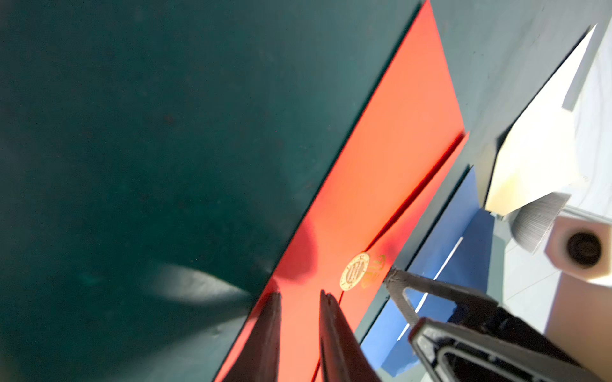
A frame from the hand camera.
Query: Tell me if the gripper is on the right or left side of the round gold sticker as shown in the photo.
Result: left
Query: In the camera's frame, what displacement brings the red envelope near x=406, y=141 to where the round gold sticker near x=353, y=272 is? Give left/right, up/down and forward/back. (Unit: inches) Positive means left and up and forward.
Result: (0.9, -2.8, 0.7)
